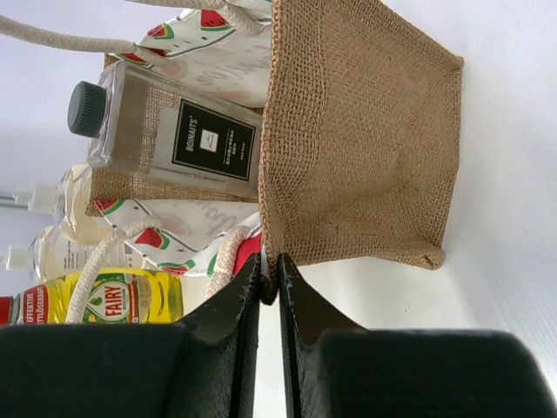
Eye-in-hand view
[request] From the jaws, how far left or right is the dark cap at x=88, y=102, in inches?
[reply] 4.7 inches to the left
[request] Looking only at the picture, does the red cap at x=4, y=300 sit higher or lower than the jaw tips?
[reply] lower
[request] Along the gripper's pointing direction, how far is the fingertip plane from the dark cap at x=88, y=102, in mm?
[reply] approximately 114 millimeters
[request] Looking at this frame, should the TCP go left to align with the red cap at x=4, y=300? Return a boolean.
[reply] true
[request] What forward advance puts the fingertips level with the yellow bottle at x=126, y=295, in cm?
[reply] approximately 10.5 centimeters
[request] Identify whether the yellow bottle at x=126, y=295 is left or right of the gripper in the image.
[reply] left
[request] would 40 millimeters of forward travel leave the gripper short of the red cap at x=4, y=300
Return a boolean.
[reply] true
